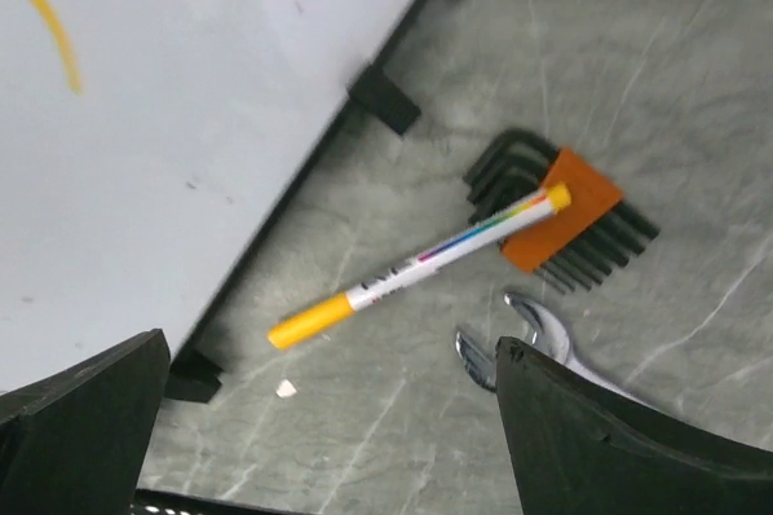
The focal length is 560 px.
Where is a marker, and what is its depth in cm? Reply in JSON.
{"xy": [550, 201], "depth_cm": 21.9}
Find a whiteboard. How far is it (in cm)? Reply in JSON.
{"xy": [62, 120], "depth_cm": 17.7}
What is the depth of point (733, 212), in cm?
23.0
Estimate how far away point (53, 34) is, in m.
0.162
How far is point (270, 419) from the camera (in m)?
0.283
